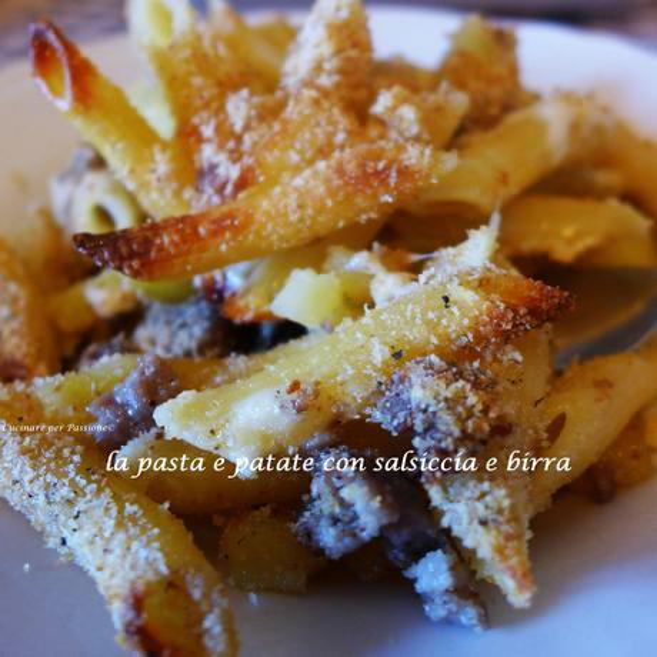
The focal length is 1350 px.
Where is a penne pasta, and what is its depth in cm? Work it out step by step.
Pixel: (354, 363)
Opposite edges: (169, 434), (560, 292)
Span in the image = √((560 − 169)² + (434 − 292)²) = 416 px
Real span ≈ 4.9 cm
Distance from the camera = focal length × real span ÷ span in the image = 1350 × 4.9 ÷ 416 = 15.9 cm
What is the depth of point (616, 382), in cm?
17.5
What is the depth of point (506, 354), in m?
0.160
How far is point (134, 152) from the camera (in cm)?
18.9
